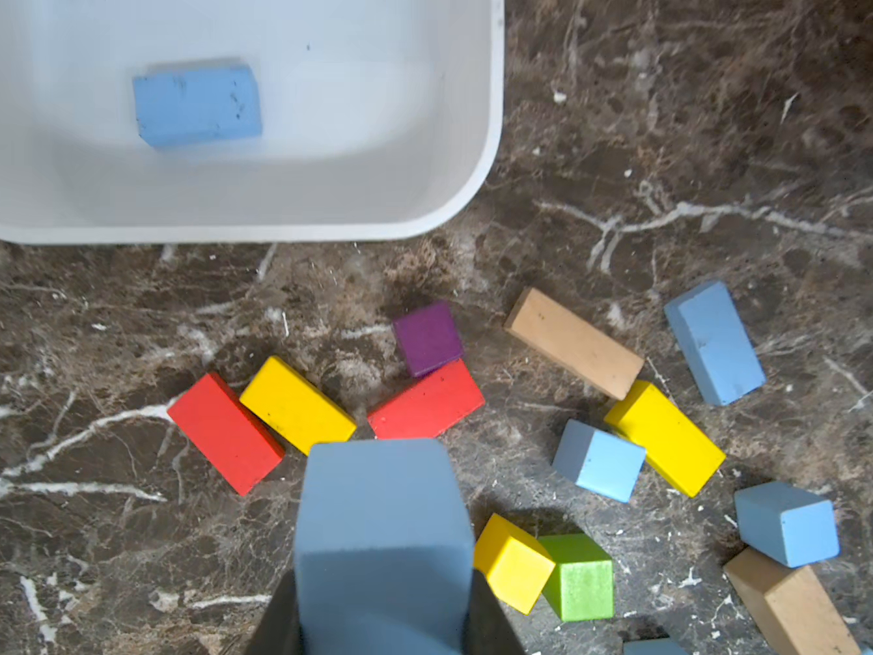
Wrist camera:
* **the brick at x=714, y=343 len:** 0.06 m.
* **3D distance between the white tub at x=194, y=231 and the light blue block at x=379, y=532:** 0.15 m.
